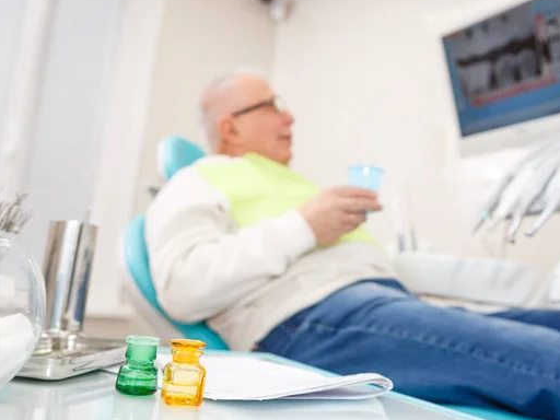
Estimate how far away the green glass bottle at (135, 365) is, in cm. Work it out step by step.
Edge pixels: (138, 335), (138, 395)
Real size ≈ 5.5 cm
Apparent size = 395 − 335 = 60 px
Focal length ≈ 580 px
Distance = focal length × real size ÷ apparent size = 580 × 5.5 ÷ 60 = 53.2 cm
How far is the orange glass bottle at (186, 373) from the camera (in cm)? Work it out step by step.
Edge pixels: (188, 339), (180, 405)
Real size ≈ 5.8 cm
Apparent size = √((188 − 180)² + (405 − 339)²) = 66 px
Distance = focal length × real size ÷ apparent size = 580 × 5.8 ÷ 66 = 51.0 cm
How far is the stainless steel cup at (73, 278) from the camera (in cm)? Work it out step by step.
Edge pixels: (74, 220), (56, 336)
Real size ≈ 14.5 cm
Apparent size = √((74 − 56)² + (336 − 220)²) = 117 px
Distance = focal length × real size ÷ apparent size = 580 × 14.5 ÷ 117 = 71.9 cm
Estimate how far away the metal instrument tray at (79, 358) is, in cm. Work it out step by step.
Edge pixels: (16, 374), (126, 343)
Real size ≈ 11.8 cm
Apparent size = √((126 − 16)² + (374 − 343)²) = 114 px
Distance = focal length × real size ÷ apparent size = 580 × 11.8 ÷ 114 = 60.0 cm
